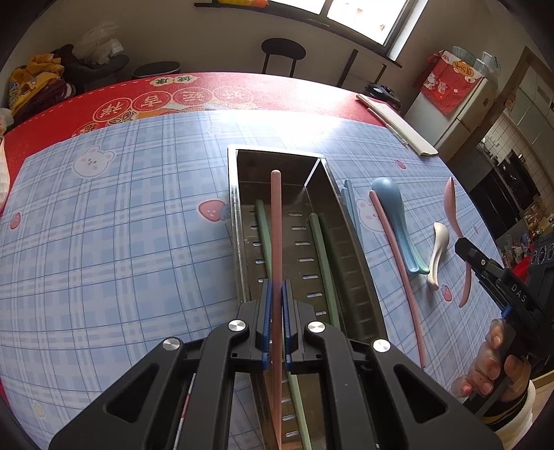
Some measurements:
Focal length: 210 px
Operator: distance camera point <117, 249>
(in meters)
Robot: Around 0.141 m.
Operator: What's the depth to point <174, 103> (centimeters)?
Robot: Looks like 26.8 cm.
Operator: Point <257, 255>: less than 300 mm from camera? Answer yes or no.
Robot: yes
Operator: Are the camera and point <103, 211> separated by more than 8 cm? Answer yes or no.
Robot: yes
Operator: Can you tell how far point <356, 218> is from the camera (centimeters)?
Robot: Point <356, 218> sits about 22.2 cm away.
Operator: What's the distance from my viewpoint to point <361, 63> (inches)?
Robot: About 42.9 in from the camera.
